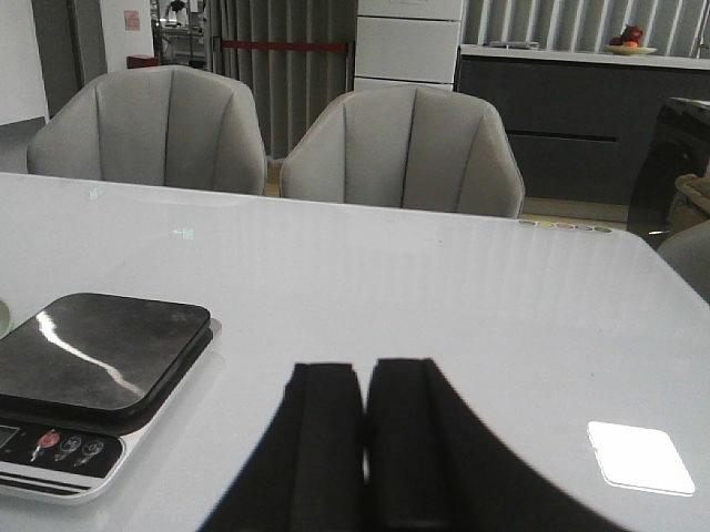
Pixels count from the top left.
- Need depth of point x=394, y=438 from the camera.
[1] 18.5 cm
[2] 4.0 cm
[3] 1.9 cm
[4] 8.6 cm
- [4]
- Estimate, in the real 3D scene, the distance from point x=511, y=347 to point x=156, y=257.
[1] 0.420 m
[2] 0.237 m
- [1]
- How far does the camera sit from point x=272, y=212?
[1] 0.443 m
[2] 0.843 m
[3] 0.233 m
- [2]
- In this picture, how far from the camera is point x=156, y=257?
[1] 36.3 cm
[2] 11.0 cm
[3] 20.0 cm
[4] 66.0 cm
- [4]
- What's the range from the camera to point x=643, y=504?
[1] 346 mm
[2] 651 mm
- [1]
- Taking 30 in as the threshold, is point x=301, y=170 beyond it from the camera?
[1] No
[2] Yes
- [2]
